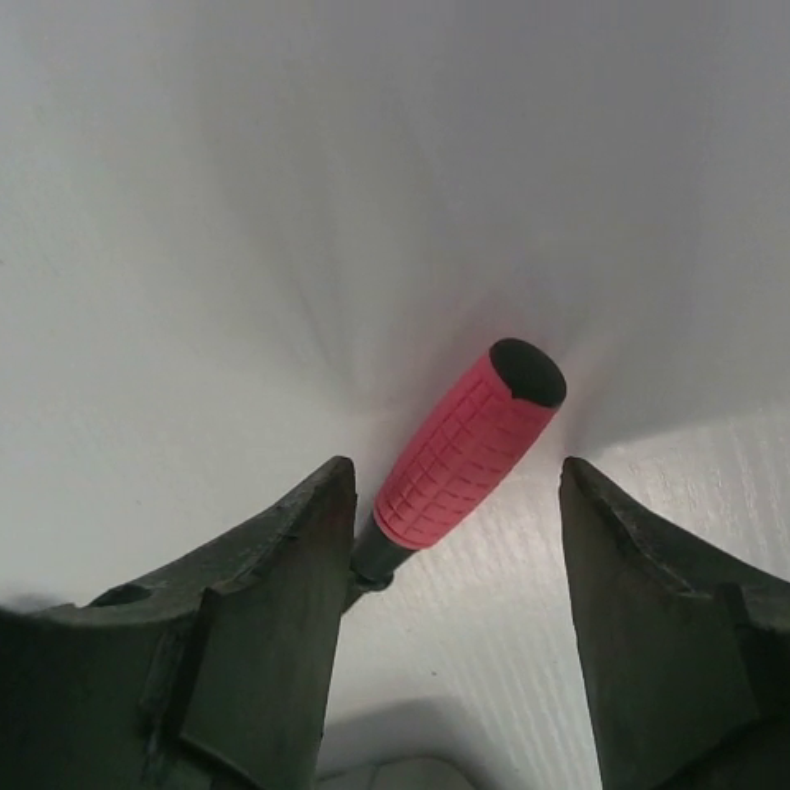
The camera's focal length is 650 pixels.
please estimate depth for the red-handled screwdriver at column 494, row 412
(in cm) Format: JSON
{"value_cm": 12.6}
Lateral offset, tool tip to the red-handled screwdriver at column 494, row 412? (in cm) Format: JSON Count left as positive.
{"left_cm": -0.8}
